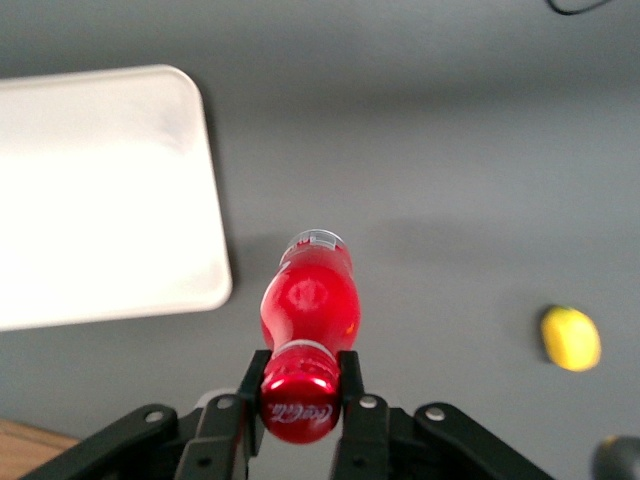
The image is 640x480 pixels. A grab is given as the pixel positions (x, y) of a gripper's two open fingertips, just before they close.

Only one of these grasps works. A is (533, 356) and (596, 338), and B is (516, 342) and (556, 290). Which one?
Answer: A

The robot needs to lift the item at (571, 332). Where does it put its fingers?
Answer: [[542, 359], [584, 308]]

